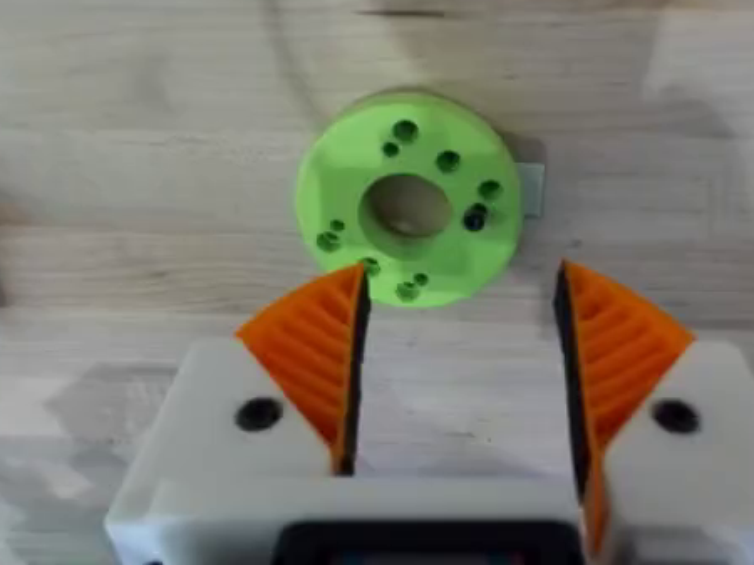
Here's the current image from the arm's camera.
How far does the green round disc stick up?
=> Its top is 2.7 cm up.
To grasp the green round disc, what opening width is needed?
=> It measures about 8.6 cm.
